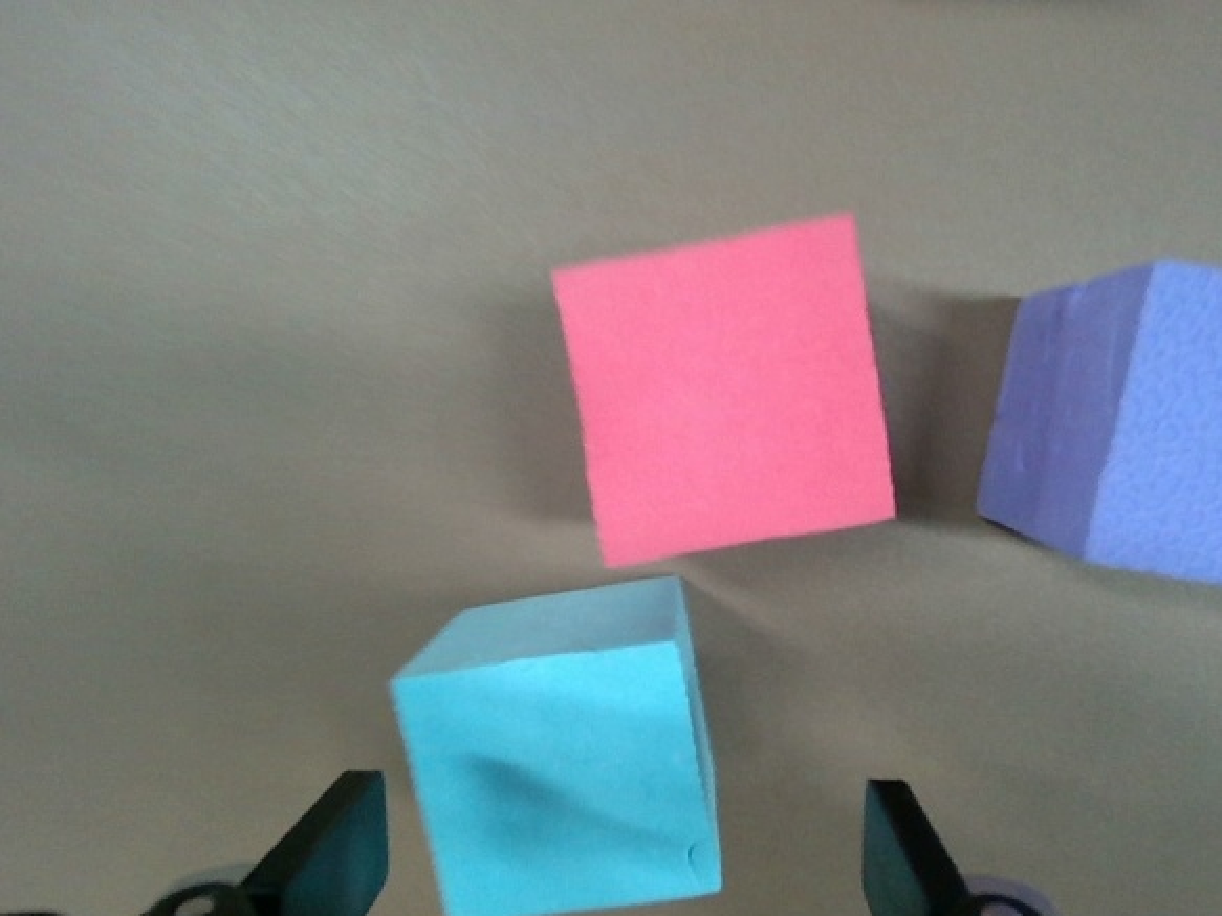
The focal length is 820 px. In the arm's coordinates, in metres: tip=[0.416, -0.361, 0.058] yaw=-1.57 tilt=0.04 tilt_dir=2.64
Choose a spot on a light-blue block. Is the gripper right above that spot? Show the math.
Light-blue block: at (564, 755)
Going straight down, the gripper lands at: (628, 803)
Error right in the image ≈ -0.013 m
Error up in the image ≈ 0.011 m
Image right, in the arm's axes = (cos(yaw), sin(yaw)) = (cos(-1.57), sin(-1.57)) = (0.001, -1.000)
Image up, in the arm's axes = (-sin(yaw), cos(yaw)) = (1.000, 0.001)
Move = error right × image right + error up × image up = -0.013 × (0.001, -1.000) + 0.011 × (1.000, 0.001) = (0.011, 0.013) m
Target = tip + move = (0.416, -0.361) + (0.011, 0.013) = (0.427, -0.348) m
Length of the move = √(0.011² + 0.013²) = 0.017 m
Lined up (within 0.02 m)? 0.017 < 0.02, so yes
